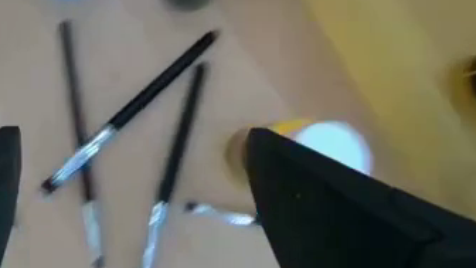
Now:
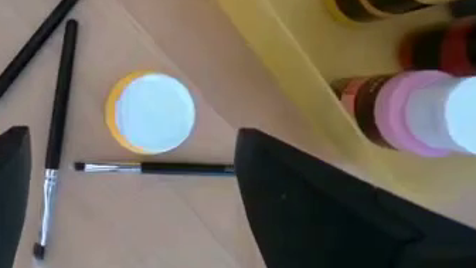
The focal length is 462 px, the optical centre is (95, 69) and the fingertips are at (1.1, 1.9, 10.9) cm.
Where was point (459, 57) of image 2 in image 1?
out of view
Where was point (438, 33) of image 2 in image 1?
out of view
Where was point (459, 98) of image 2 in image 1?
out of view
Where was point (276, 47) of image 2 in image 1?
[402, 122]
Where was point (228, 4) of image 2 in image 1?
[361, 73]
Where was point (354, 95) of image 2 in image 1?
out of view
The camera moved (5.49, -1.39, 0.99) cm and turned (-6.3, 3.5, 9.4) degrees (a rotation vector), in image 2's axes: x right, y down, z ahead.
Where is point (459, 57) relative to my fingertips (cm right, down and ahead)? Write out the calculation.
In image 1: out of view, so can't triangulate
Depth by eye ≈ 21.0 cm
Right of the camera ≈ 16.8 cm
Down from the camera ≈ -0.5 cm
From the fingertips = (right, down, depth) − fingertips = (16.8, -0.5, 21.0) − (1.1, 1.9, 10.9) = (15.7, -2.4, 10.1) cm
Would closing now pinch that exact spot? no
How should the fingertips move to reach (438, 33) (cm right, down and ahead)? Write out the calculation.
In image 1: out of view, so can't triangulate
Depth by eye ≈ 22.8 cm
Right of the camera ≈ 17.1 cm
Down from the camera ≈ -1.8 cm
From the fingertips = (right, down, depth) − fingertips = (17.1, -1.8, 22.8) − (1.1, 1.9, 10.9) = (16.0, -3.7, 11.9) cm
Would closing now pinch that exact spot? no
